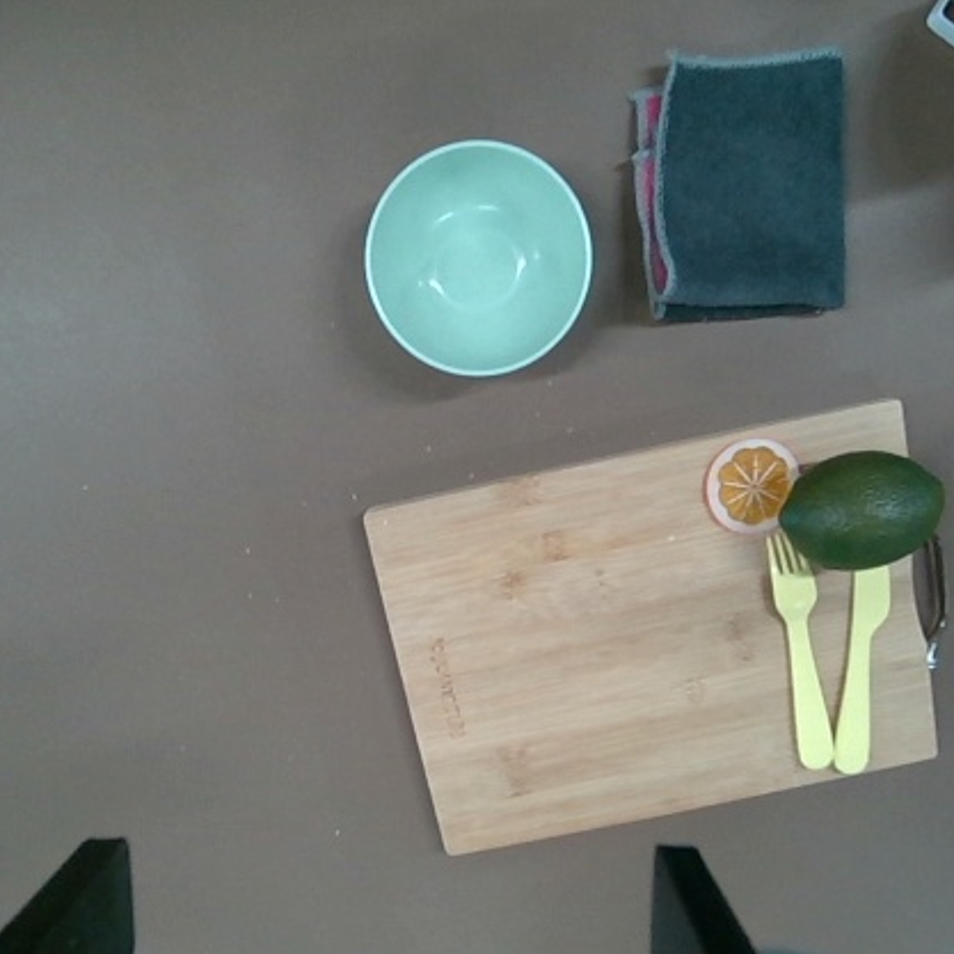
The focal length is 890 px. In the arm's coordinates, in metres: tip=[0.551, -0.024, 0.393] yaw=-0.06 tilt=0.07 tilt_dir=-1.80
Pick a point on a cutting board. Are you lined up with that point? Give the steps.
Cutting board: at (648, 621)
Going straight down, the gripper lands at: (442, 523)
Gap right in the image ≈ 0.128 m
Gap up in the image ≈ -0.063 m
Image right, in the arm's axes = (cos(yaw), sin(yaw)) = (cos(-0.06), sin(-0.06)) = (0.998, -0.060)
Image up, in the arm's axes = (-sin(yaw), cos(yaw)) = (0.060, 0.998)
Move = gap right · image right + gap up · image up = 0.128 · (0.998, -0.060) + (-0.063) · (0.060, 0.998) = (0.124, -0.071) m
Goal = tip + move = (0.551, -0.024) + (0.124, -0.071) = (0.675, -0.095) m
Distance to move = √(0.124² + (-0.071)²) = 0.143 m
Lined up (within 0.02 m)? 0.143 ≥ 0.02, so no
